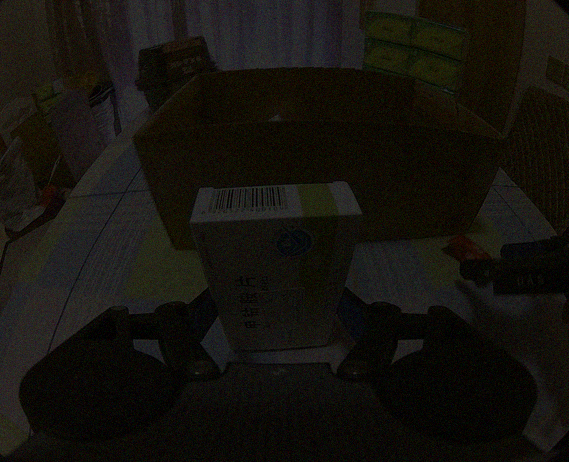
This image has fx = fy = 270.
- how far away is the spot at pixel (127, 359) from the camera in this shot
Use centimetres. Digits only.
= 5.6
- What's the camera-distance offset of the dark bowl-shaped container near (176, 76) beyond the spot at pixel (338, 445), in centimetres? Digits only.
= 44.5
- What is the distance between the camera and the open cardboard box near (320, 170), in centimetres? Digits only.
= 19.4
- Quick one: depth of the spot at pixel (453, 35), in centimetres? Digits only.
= 37.1
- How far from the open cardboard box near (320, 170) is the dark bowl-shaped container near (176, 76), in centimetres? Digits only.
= 47.9
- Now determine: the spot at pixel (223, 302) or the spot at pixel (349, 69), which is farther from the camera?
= spot at pixel (349, 69)
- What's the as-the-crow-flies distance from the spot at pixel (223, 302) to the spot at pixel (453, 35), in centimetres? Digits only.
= 66.7
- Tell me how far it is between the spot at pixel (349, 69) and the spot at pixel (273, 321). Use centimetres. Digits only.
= 34.0
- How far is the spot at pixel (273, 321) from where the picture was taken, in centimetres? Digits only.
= 14.1
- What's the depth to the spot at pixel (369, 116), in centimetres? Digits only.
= 36.6
